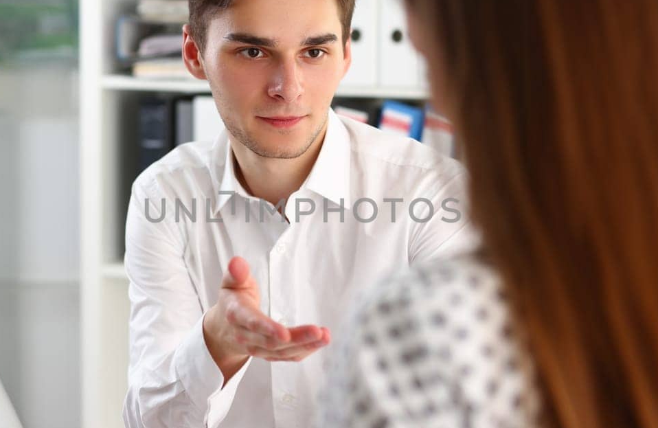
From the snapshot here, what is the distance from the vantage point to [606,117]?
64 cm

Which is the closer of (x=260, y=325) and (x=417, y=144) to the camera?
(x=260, y=325)

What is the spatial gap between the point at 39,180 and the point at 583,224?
9.48 feet

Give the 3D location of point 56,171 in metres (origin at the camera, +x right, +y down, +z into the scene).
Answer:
(-0.80, -0.12, 3.36)

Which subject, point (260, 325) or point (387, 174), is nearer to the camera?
point (260, 325)

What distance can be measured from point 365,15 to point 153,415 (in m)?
1.51

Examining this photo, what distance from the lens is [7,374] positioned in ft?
11.2

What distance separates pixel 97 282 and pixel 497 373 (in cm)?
241

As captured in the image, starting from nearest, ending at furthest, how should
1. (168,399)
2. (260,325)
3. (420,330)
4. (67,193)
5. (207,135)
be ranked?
(420,330) < (260,325) < (168,399) < (207,135) < (67,193)

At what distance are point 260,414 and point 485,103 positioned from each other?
3.60 feet

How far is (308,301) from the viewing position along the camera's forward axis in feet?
5.64

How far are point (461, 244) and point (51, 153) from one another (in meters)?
1.97

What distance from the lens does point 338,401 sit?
2.17 ft

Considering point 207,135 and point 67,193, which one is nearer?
point 207,135

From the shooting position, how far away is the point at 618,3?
2.14 feet

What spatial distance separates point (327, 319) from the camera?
172 cm

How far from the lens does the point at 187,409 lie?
1481 millimetres

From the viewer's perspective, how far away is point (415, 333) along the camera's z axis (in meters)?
0.64

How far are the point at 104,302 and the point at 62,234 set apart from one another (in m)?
0.49

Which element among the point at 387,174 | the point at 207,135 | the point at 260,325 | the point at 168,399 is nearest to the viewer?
the point at 260,325

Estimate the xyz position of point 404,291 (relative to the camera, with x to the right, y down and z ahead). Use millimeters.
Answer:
(42, 43, 648)

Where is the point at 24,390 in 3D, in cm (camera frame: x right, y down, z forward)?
(-91, 53, 343)

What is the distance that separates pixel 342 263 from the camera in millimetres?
1720
